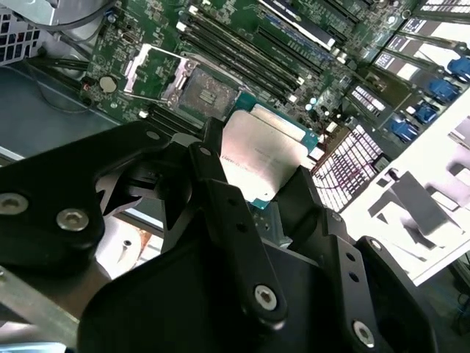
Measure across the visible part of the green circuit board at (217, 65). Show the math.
Real size: about 33.0 cm
Edges: (89, 65), (366, 65)
Size in the image = 366 - 89 = 277 px
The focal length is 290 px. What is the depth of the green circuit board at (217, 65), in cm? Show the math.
Depth = focal length * real size / size in the image = 290 * 33.0 / 277 = 34.5 cm
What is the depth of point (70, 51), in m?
0.360
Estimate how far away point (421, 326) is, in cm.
8.4
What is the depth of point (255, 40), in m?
0.329
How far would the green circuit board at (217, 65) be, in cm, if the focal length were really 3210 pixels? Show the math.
Depth = focal length * real size / size in the image = 3210 * 33.0 / 277 = 382.4 cm
